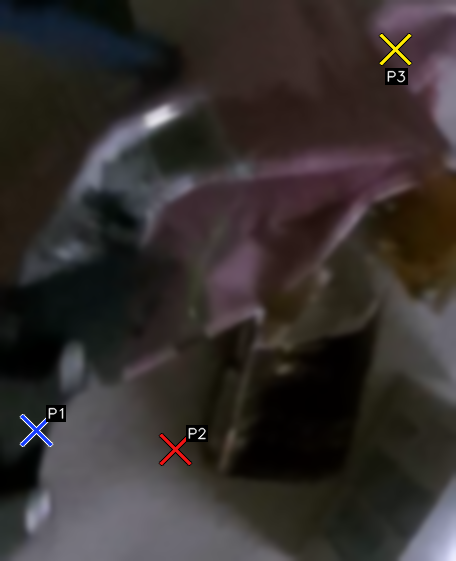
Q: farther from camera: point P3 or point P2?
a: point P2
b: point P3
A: a
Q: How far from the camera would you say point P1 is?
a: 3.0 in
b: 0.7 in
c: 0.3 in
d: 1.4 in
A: a
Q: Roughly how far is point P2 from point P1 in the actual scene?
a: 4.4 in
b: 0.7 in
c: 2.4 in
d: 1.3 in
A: a
